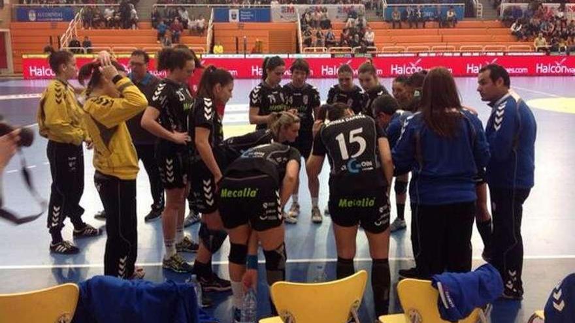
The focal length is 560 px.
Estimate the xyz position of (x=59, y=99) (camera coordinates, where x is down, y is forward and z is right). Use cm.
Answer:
(-56, 504, -205)

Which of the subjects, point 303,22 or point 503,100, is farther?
point 303,22

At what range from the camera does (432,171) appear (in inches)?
142

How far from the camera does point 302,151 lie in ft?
20.4

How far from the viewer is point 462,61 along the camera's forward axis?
21203mm

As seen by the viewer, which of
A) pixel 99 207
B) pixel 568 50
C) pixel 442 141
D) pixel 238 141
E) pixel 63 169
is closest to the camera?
pixel 442 141

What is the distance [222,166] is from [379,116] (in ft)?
4.26

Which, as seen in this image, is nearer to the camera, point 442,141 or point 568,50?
point 442,141

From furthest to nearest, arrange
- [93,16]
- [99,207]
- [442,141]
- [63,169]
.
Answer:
[93,16], [99,207], [63,169], [442,141]

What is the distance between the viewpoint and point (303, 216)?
252 inches

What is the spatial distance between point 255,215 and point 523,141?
199 cm

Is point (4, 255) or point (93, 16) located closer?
point (4, 255)

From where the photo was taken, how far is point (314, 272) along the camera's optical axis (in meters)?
4.91

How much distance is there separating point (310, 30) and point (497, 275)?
24.1 meters

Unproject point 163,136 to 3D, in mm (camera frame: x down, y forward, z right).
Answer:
(-204, 4504, -997)

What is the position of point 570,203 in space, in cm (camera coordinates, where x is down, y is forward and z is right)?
(49, 665, 335)

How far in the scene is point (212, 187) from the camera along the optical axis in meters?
4.37

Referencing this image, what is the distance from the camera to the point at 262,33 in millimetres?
26750

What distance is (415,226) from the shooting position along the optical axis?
3.83m

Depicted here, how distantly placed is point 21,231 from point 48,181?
178 centimetres

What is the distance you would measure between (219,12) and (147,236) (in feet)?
76.3

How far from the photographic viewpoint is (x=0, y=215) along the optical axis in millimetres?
2283

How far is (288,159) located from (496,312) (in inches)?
74.6
